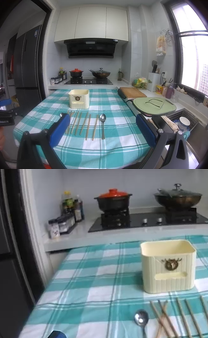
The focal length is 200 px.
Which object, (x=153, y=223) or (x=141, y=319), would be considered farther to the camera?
(x=153, y=223)

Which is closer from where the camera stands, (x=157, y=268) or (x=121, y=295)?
(x=157, y=268)

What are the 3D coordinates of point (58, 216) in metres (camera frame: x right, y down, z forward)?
(-0.324, -0.262, 1.352)

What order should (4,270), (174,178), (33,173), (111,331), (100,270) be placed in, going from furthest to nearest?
(174,178) > (4,270) > (33,173) > (100,270) > (111,331)

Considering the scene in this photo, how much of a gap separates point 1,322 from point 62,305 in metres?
0.99

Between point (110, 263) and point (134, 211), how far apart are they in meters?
0.80

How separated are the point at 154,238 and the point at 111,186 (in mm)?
677

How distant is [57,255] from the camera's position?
1092mm

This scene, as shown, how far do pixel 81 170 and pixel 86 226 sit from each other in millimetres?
494

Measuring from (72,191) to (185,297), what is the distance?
4.152 ft

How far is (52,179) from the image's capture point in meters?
1.24

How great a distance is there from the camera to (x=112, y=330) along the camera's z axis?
1.465 ft

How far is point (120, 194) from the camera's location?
1.19 meters

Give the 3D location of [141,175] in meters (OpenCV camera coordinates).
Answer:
(0.261, -0.598, 1.409)

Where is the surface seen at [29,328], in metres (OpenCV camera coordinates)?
(-0.218, 0.200, 0.498)

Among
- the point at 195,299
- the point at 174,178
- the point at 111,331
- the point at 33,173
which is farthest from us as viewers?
the point at 174,178

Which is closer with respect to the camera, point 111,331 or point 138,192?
point 111,331

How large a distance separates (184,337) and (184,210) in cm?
96.0

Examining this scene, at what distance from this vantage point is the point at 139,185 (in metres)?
1.44

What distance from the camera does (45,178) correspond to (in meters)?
1.12

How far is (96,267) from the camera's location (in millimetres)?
806

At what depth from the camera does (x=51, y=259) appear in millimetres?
1103

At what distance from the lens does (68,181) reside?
148.0 cm
